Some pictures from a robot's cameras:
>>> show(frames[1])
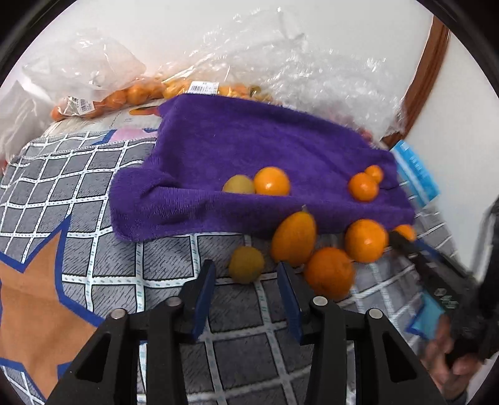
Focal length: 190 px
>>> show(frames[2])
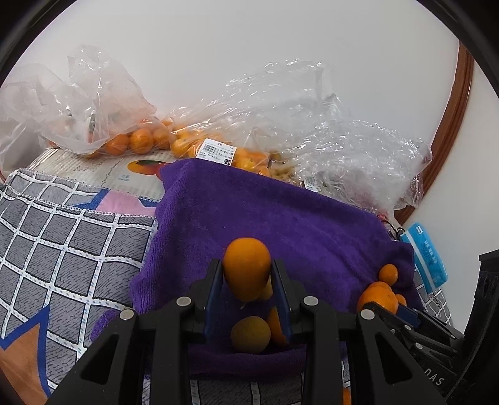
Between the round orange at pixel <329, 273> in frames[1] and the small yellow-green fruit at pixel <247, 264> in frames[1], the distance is 56 millimetres.
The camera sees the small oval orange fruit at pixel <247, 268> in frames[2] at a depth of 106 millimetres.
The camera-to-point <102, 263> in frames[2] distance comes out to 120 millimetres.
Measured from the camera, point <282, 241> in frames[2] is 213 millimetres away.
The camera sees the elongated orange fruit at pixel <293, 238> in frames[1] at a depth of 126 millimetres.
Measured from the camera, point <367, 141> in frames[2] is 243 millimetres away.
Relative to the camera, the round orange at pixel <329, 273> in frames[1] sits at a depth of 116 millimetres.
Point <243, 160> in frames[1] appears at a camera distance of 205 millimetres.
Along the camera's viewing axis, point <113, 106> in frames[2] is 146 millimetres out.
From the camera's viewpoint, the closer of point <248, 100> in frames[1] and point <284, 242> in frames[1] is point <284, 242> in frames[1].
